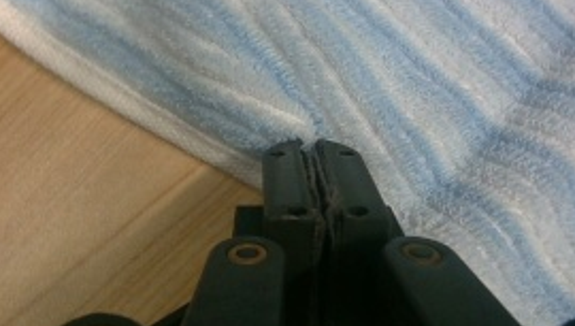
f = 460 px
Give the depth of the spot at pixel (403, 1) relative to the camera.
0.126m.

What is the distance between the camera and the spot at pixel (514, 226)?
0.119m.

What's the camera depth reading for the spot at pixel (105, 305)?
0.105m.

Depth to the spot at pixel (50, 150), please.
0.109m.

Let me know whether the spot at pixel (360, 212) is farther from the camera than 0.1m.
No.

What is the distance between the camera and the spot at pixel (37, 71)?
0.112m.

Say the depth of the spot at pixel (101, 250).
0.107m.

